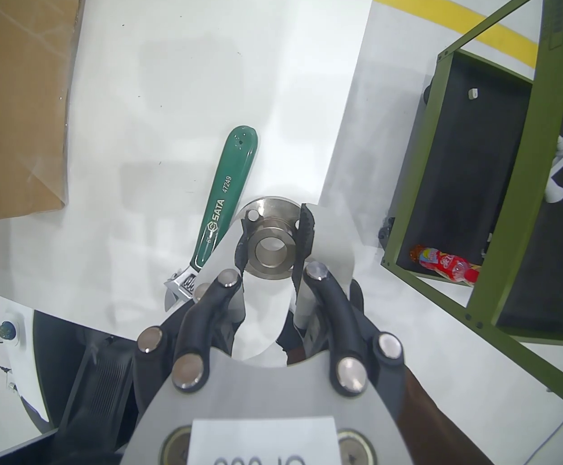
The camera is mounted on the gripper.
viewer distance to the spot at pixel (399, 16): 63 cm
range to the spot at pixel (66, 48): 12 cm
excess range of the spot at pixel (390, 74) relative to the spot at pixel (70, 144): 53 cm
